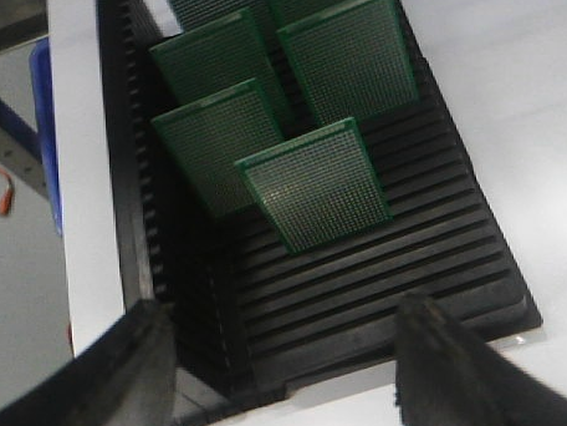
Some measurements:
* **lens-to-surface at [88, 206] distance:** 41 centimeters
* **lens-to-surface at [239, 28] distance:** 33 centimeters
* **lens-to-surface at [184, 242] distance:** 32 centimeters
